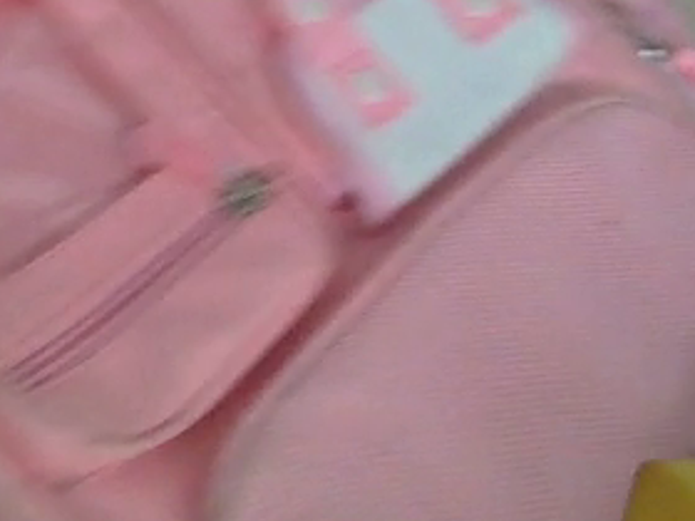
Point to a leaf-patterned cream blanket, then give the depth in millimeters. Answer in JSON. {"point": null, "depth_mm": null}
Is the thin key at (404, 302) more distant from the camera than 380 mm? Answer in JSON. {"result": null}
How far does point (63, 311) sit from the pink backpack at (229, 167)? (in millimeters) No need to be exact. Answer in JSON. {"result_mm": 69}
